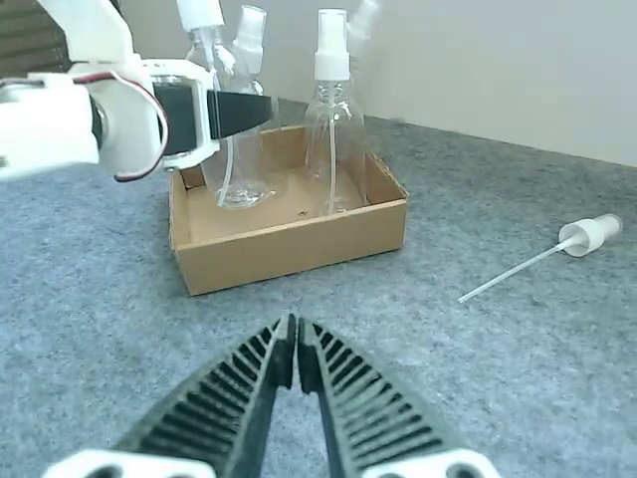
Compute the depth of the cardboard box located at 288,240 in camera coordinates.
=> About 286 millimetres from the camera.
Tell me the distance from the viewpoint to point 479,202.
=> 364 millimetres or so.
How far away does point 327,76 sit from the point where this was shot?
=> The depth is 289 millimetres.
